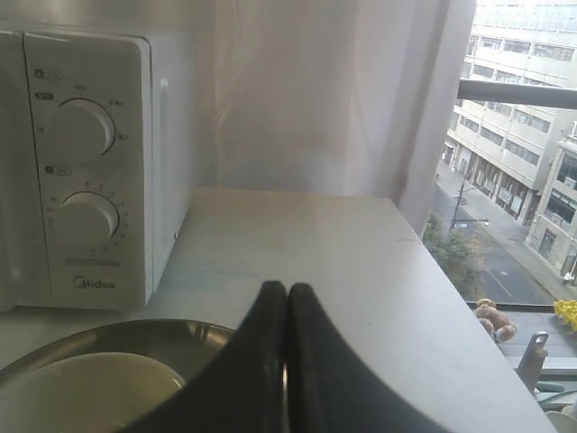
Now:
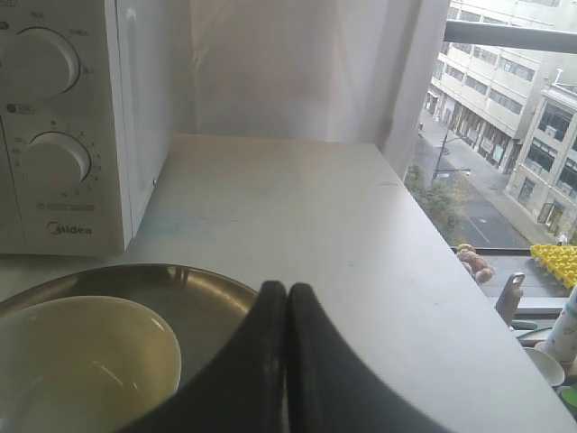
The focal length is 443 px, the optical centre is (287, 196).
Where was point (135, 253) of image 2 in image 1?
[155, 308]
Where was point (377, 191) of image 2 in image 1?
[393, 247]
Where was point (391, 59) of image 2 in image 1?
[406, 117]
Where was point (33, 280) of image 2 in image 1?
[57, 334]
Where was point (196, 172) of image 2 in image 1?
[216, 225]
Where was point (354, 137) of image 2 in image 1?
[370, 191]
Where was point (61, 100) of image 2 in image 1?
[96, 163]
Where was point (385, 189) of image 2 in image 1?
[401, 245]
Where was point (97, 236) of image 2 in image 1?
[120, 291]
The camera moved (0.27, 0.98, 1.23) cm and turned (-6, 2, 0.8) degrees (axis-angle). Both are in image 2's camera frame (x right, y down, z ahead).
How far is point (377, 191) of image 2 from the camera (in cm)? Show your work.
In image 1: (393, 247)
Lens distortion: small
Corrected for the turn = (393, 247) rotated by (6, -2, -0.8) degrees = (377, 199)
Shift in y = 199 - 191 = 8 px, too small to triangulate
Depth ≈ 55.8 cm
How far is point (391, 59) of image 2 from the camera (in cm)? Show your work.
In image 1: (406, 117)
Lens distortion: small
Corrected for the turn = (406, 117) rotated by (6, -2, -0.8) degrees = (391, 67)
Shift in y = 67 - 59 = 8 px, too small to triangulate
Depth ≈ 71.2 cm
